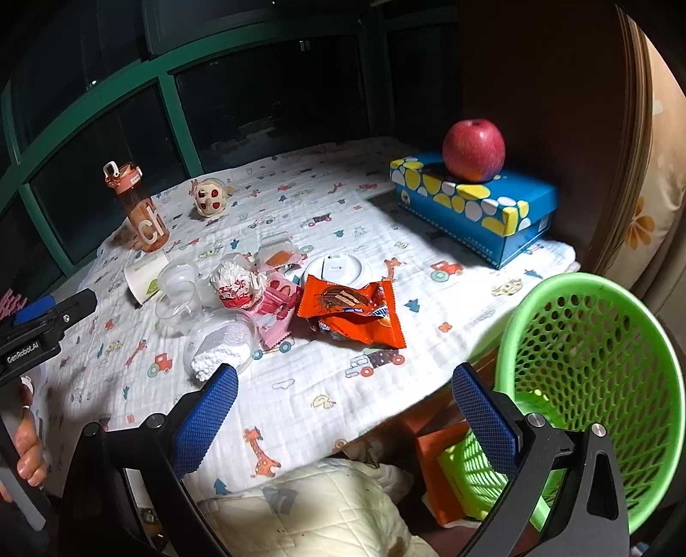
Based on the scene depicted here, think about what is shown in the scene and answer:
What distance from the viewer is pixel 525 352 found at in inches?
9.99

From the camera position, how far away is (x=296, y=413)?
21.1 cm

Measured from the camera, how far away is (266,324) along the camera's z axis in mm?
277

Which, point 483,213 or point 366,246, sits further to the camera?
point 366,246

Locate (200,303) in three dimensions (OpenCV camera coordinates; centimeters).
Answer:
(-19.9, 1.7, 33.4)

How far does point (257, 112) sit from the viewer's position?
60.6 centimetres

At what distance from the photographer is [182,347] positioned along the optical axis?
0.932ft

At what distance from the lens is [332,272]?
1.025 feet

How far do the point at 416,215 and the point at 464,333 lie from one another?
232 millimetres

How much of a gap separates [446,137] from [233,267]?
303 millimetres

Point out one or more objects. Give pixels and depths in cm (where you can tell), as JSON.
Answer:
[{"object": "green mesh plastic basket", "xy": [596, 381]}, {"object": "crinkled orange snack wrapper", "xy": [353, 312], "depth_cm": 24.4}]

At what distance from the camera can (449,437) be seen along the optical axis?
15.57 inches

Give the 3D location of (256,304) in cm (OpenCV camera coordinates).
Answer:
(-10.5, 1.6, 31.2)

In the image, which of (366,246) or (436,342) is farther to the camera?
(366,246)

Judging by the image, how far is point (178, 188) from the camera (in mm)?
612

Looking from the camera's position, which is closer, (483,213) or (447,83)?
(483,213)

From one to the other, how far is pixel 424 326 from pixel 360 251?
152mm

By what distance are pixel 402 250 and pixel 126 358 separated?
1.410ft
